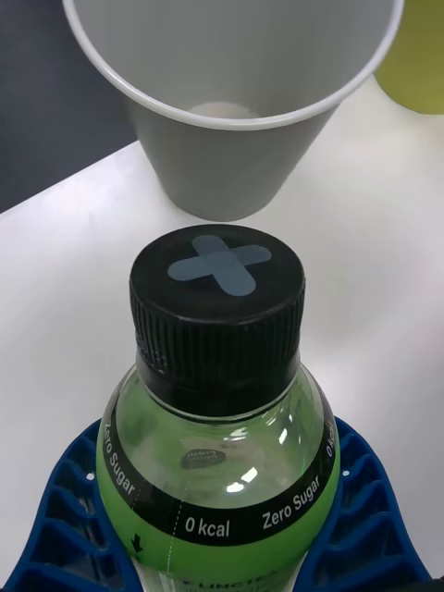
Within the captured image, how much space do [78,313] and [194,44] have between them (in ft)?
1.003

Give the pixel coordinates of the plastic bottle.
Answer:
(218,462)

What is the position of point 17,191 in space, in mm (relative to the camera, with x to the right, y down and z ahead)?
(-240, -126, 425)

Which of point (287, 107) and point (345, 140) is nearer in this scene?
point (287, 107)

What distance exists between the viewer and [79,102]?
1.469 feet

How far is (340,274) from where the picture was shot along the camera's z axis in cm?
42.6

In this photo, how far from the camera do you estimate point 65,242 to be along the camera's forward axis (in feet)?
1.367

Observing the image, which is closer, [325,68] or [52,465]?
[325,68]

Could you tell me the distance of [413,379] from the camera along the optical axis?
0.413m

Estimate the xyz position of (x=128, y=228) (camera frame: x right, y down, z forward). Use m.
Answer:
(-0.108, -0.080, 0.422)

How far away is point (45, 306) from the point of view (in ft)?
1.331

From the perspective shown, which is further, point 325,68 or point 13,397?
point 13,397

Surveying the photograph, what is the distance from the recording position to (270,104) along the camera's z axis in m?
0.419

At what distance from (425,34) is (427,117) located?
0.367ft

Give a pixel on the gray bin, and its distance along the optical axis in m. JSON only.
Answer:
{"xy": [230, 102], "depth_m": 0.443}

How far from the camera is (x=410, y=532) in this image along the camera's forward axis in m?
0.390

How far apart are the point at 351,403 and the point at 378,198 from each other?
247 mm

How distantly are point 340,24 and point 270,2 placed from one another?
83 millimetres

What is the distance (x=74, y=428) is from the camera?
15.25 inches
